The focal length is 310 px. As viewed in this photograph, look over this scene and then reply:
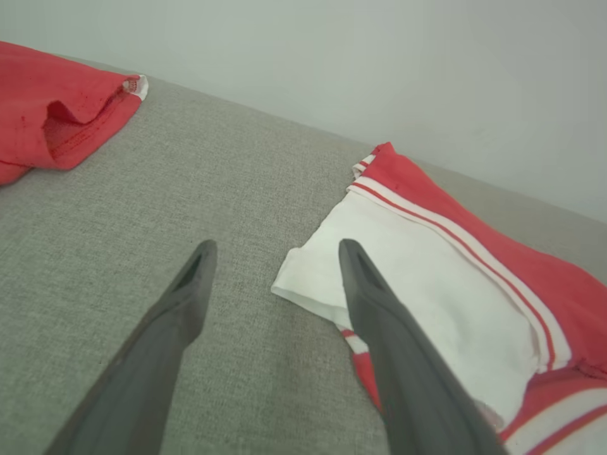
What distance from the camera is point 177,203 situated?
18.6 cm

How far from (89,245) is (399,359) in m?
0.155

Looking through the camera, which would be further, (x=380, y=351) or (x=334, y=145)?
(x=334, y=145)

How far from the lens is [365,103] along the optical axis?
0.464 metres

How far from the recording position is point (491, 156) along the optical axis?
0.501m

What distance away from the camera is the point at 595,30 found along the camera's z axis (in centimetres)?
38.2

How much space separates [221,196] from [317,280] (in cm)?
8.7

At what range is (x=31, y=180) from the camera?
0.541 ft

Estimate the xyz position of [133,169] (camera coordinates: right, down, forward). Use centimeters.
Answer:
(-11.2, -3.9, 19.5)

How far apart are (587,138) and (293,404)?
1.878 feet

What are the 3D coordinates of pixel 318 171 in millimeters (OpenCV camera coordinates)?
(13, -47, 261)

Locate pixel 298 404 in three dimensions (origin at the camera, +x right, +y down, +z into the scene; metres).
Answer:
(-0.002, 0.076, 0.128)

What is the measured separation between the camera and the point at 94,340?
12.0 cm

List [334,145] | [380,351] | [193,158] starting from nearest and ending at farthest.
1. [380,351]
2. [193,158]
3. [334,145]

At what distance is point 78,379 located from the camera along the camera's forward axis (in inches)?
4.29

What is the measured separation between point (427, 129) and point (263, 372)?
456 mm

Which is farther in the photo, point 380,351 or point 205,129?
point 205,129

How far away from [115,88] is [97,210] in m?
0.126

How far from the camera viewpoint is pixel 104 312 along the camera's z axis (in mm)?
128

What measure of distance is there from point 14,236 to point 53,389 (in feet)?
0.276

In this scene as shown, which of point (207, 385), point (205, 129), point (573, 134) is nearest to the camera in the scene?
point (207, 385)

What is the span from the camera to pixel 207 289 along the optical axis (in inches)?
3.42

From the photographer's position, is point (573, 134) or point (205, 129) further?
point (573, 134)
